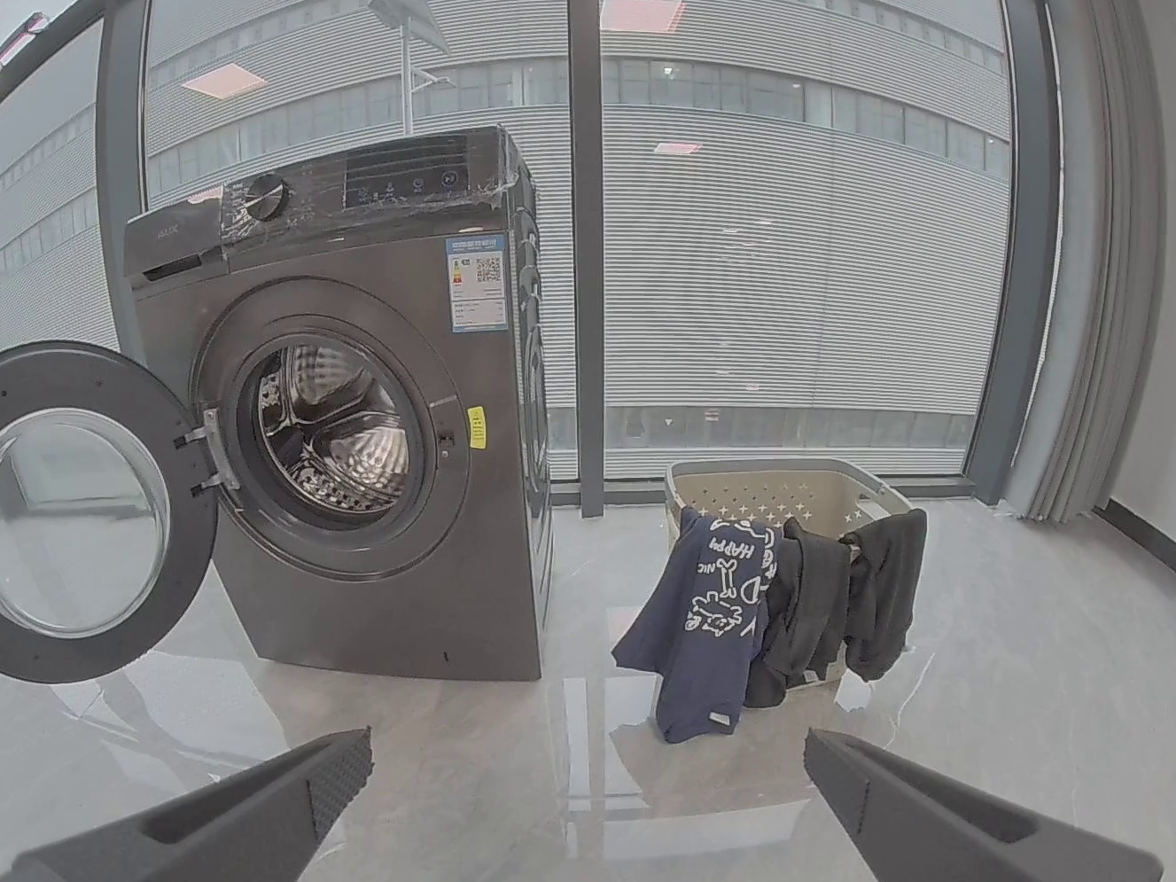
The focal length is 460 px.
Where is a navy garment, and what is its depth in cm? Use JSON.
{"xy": [696, 634], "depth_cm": 59.5}
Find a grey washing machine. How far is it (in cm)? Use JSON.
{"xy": [341, 402], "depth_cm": 86.9}
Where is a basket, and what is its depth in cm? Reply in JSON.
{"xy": [832, 497], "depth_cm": 82.1}
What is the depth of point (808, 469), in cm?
82.0
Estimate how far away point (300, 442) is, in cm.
85.9
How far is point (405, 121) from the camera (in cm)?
97.3
